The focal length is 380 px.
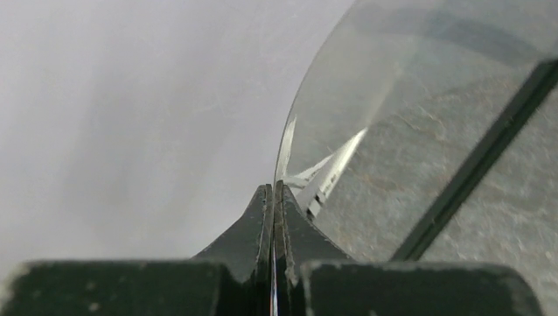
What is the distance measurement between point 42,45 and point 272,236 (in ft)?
1.527

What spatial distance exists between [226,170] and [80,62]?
26.1 cm

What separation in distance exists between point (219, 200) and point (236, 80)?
20.9 centimetres

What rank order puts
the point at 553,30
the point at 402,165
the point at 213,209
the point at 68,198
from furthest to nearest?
the point at 213,209
the point at 68,198
the point at 402,165
the point at 553,30

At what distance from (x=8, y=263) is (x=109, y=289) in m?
0.666

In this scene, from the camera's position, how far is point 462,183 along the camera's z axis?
16.49 inches

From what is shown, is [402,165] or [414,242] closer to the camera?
[414,242]

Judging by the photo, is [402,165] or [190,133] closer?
[402,165]

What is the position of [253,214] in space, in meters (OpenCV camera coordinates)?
(-0.007, 0.016, 0.108)

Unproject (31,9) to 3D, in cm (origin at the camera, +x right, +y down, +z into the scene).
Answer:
(-27.9, -16.8, 41.8)

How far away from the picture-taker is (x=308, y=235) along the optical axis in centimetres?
9.3

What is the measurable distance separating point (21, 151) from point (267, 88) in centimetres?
34.2

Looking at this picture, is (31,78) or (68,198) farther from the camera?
(68,198)

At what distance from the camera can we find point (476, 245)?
391mm

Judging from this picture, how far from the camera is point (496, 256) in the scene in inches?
14.62

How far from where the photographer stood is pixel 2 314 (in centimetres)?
3.1

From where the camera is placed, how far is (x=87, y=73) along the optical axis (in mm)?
472

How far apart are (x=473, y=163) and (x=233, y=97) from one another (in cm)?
32.9

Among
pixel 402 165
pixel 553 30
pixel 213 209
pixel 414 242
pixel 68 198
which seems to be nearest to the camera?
pixel 553 30

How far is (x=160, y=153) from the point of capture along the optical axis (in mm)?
559

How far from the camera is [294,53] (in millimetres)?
558

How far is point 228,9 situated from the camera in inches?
19.48

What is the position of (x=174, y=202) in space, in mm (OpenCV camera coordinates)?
(-168, 72, 609)
